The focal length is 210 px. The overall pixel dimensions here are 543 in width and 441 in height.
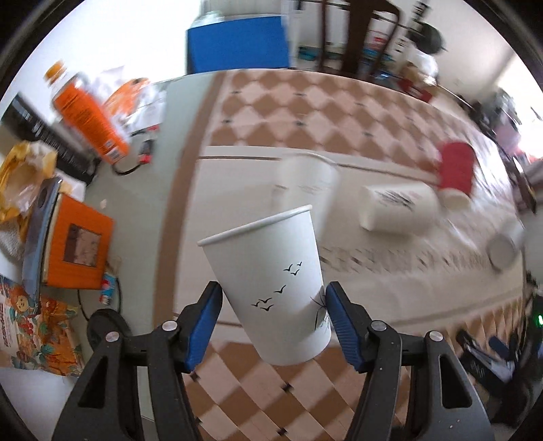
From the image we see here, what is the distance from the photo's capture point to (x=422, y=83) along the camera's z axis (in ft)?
3.836

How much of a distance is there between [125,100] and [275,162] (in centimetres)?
36.2

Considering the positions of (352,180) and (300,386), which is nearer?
(300,386)

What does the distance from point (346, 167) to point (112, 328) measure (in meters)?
0.430

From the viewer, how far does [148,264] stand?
0.845ft

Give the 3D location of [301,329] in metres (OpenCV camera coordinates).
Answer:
(0.015, 0.054, 0.103)

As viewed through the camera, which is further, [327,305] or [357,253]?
[357,253]

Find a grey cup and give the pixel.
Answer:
[502, 251]

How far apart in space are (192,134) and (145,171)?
0.339 feet

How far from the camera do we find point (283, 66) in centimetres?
76.0

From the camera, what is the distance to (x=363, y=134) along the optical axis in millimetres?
317

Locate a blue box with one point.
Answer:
[238, 44]

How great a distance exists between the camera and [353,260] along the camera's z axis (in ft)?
0.862

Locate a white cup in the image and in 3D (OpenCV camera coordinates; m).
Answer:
(305, 180), at (0.036, -0.055, 0.222)

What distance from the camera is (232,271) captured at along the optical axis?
94 millimetres

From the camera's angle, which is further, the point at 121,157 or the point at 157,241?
the point at 121,157

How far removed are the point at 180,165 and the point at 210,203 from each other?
0.299ft

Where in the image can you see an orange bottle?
(85, 109)

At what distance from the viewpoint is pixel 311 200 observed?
0.727ft

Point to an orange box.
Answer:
(78, 244)

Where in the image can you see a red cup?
(455, 173)

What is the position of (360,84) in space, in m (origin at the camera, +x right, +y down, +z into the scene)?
(0.200, -0.332, 0.358)

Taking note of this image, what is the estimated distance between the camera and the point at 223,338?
0.772ft
